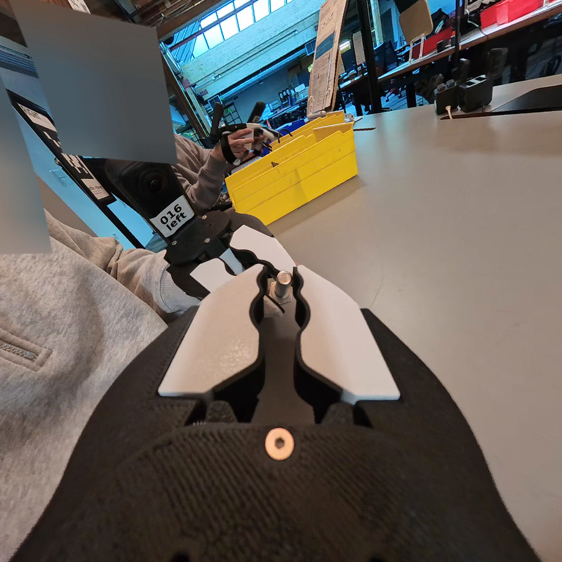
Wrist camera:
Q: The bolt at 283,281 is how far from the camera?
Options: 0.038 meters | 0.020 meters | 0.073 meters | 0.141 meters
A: 0.141 meters
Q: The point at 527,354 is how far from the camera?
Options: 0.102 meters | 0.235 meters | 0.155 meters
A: 0.155 meters
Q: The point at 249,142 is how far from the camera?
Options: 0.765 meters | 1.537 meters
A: 0.765 meters
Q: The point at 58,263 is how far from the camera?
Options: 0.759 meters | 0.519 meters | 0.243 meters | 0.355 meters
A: 0.243 meters
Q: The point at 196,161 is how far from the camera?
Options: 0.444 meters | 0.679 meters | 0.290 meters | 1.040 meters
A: 1.040 meters
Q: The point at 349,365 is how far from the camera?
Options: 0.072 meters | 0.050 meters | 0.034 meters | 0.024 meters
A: 0.072 meters
